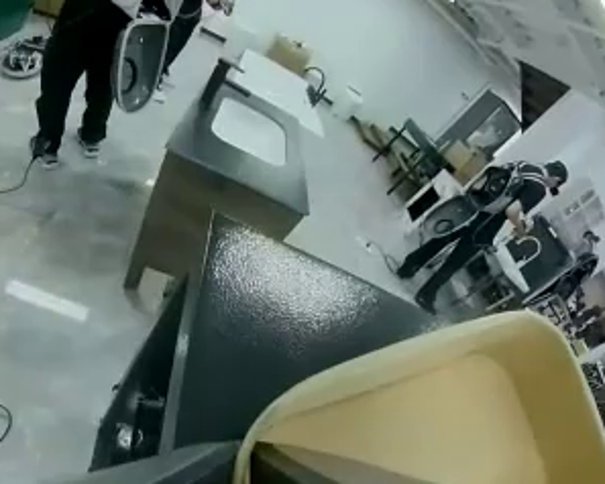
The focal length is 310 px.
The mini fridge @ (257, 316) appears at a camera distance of 0.2 meters.
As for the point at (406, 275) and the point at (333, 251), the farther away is the point at (406, 275).
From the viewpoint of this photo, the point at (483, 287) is 2.8 meters away.
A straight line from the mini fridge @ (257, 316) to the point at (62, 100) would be 1.8 meters long.
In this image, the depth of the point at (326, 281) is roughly 0.3 meters.
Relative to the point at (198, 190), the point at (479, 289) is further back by 1.9 meters.
